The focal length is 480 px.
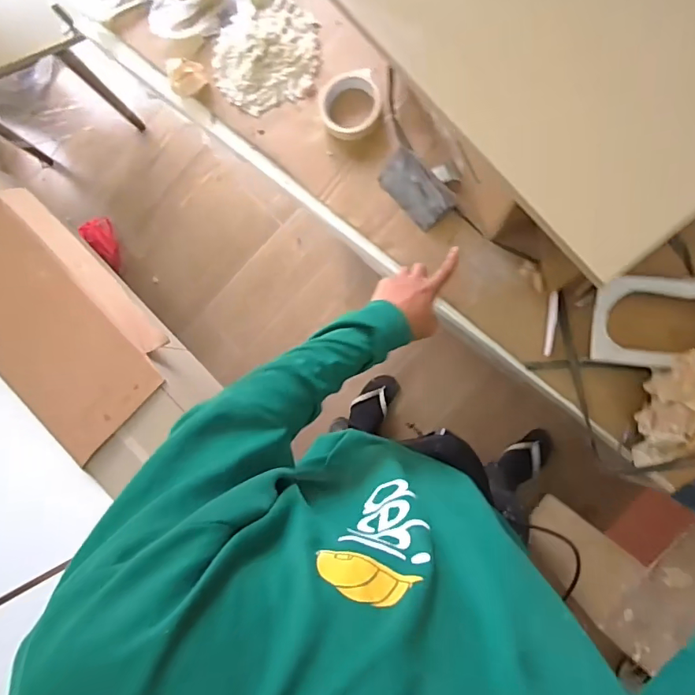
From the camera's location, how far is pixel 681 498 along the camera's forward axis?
0.692m

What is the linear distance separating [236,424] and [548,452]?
1.242 m

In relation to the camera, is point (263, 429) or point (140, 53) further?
point (140, 53)

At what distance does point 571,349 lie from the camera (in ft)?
2.348

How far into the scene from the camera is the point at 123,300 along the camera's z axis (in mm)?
1187

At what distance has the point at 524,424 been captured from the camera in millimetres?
1459

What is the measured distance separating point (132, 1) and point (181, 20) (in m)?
0.112

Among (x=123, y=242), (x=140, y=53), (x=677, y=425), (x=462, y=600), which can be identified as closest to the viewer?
(x=462, y=600)

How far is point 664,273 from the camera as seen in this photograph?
0.703 m

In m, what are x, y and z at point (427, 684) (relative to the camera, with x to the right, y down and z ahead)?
(0.038, 0.159, 0.220)

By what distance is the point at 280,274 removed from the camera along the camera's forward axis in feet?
5.162

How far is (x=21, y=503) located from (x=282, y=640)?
90.4 centimetres

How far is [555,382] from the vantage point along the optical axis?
72.8 cm

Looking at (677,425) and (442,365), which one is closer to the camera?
(677,425)

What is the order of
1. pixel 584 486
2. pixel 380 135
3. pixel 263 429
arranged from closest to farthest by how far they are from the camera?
pixel 263 429
pixel 380 135
pixel 584 486

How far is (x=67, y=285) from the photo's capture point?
113.1cm

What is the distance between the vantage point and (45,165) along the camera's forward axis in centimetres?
168.6

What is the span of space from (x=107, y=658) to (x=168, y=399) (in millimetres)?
952

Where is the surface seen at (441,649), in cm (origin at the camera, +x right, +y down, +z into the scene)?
(5.0, 16.0, 24.7)

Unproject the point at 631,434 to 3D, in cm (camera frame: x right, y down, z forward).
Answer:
(40.9, 12.7, 69.9)

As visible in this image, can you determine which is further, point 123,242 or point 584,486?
point 123,242

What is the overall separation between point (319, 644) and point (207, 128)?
828mm

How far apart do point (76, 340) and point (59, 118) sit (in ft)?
3.462
